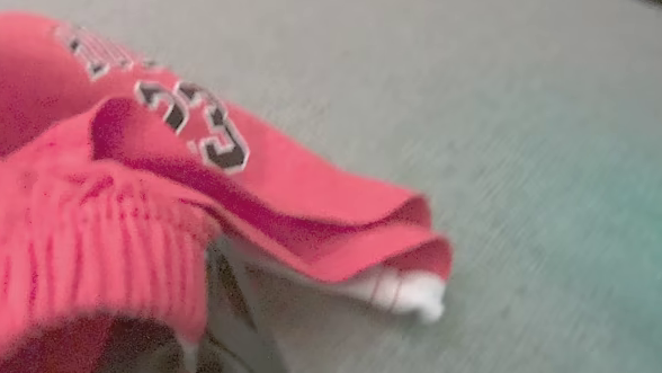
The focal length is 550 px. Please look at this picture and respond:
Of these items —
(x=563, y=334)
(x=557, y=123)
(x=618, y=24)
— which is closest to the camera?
(x=563, y=334)

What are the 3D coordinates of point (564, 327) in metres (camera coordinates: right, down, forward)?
(0.065, 0.040, 0.175)

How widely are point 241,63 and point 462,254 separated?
4.99 inches

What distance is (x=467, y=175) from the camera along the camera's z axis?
217mm

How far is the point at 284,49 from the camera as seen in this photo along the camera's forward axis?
0.265 metres

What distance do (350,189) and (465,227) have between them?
47 mm

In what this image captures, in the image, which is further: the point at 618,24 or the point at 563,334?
the point at 618,24

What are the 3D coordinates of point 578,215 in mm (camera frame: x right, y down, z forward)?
(83, 10, 216)

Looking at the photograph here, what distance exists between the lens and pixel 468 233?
7.62 inches

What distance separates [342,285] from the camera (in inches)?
6.03

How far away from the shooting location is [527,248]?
0.196m

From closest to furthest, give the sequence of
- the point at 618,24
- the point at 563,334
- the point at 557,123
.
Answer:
the point at 563,334, the point at 557,123, the point at 618,24

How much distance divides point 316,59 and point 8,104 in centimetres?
16.9

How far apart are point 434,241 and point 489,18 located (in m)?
0.208

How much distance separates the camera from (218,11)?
0.290 m

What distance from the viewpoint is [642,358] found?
0.575 feet

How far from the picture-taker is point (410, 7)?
330mm

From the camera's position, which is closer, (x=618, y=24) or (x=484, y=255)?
(x=484, y=255)

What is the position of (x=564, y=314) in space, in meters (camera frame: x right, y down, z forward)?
(0.066, 0.038, 0.179)

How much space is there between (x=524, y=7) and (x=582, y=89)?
90 millimetres

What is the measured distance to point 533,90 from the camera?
27.7 cm

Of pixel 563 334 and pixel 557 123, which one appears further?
pixel 557 123

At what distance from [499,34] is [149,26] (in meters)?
0.182
